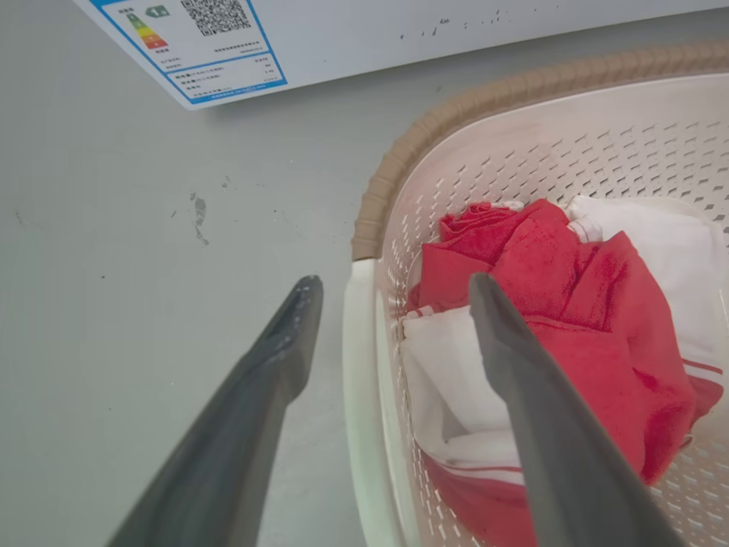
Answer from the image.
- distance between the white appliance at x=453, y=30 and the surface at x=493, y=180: 5 in
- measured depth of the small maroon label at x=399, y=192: not in frame
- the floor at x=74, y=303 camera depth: 13 in
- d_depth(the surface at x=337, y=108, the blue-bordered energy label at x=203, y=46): 3 in
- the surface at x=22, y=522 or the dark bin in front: not in frame
